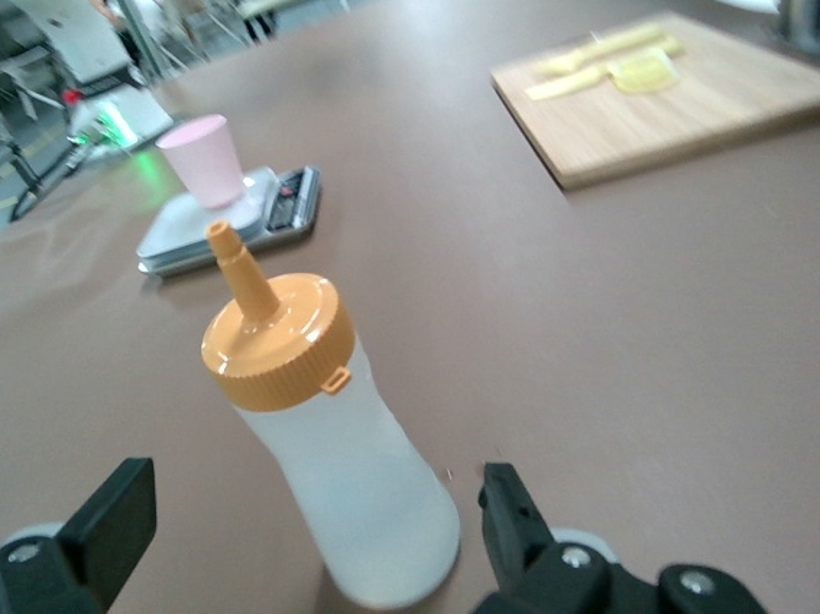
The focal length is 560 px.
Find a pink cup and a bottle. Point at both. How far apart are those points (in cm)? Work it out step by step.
Pink cup: at (198, 148), depth ≈ 57.9 cm
Bottle: at (285, 354), depth ≈ 17.6 cm
Gap in the image plane ≈ 21.0 cm
Depth gap = 57.9 - 17.6 = 40.3 cm
Straight-line distance = √(gap in the image plane² + depth gap²) = √(21.0² + 40.3²) = 45.4 cm
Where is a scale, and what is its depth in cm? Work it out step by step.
Position in the image: (278, 208)
Opposite edges: (139, 244), (318, 192)
Size in the image = √((318 - 139)² + (244 - 192)²) = 186 px
Physical size ≈ 20.6 cm
Depth = focal length · physical size / size in the image = 560 · 20.6 / 186 = 62.0 cm
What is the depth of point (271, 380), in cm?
17.7
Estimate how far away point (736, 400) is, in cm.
28.1
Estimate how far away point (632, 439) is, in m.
0.28
